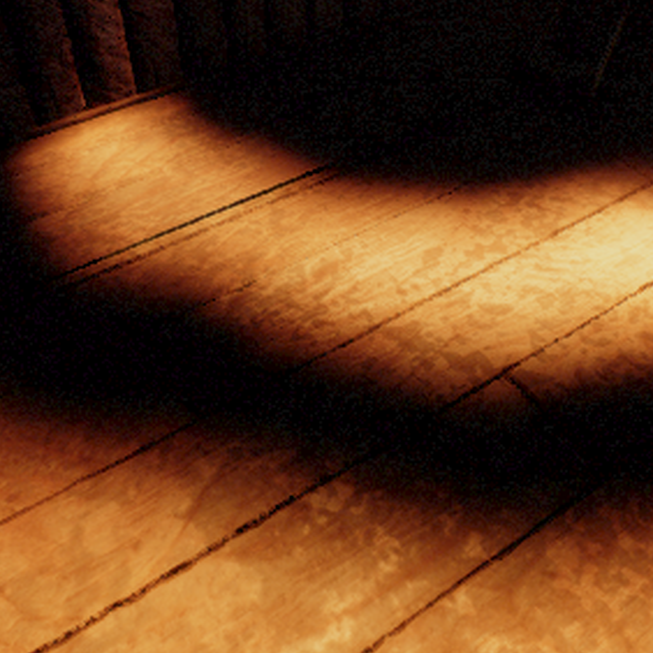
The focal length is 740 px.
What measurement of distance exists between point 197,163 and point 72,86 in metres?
0.47

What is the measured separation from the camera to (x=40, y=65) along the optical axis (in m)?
1.93

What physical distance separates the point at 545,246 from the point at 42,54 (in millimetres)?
1408

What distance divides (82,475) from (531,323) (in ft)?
2.99

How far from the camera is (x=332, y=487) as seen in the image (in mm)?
1305

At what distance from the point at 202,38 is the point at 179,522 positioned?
150 centimetres

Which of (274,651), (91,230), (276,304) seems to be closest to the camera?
(274,651)

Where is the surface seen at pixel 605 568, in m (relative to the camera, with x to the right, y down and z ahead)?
(0.42, 0.35, 1.21)

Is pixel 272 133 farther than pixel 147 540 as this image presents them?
Yes

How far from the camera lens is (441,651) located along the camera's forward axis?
113cm

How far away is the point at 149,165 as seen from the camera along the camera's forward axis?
195cm

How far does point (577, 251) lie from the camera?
1.69 metres

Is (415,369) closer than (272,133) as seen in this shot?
Yes

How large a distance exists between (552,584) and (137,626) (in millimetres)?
617

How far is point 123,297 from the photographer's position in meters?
1.61

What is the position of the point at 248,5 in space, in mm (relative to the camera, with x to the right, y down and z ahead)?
(-243, -1003, 2170)

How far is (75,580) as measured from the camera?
3.94ft

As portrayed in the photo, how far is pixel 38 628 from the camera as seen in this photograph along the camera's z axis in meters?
1.15

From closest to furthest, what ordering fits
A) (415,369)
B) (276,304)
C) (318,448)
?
1. (318,448)
2. (415,369)
3. (276,304)

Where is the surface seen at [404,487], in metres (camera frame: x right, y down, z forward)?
(0.13, 0.26, 1.30)

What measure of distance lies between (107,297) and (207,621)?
736mm

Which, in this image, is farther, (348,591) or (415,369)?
(415,369)

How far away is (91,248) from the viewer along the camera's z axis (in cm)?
171
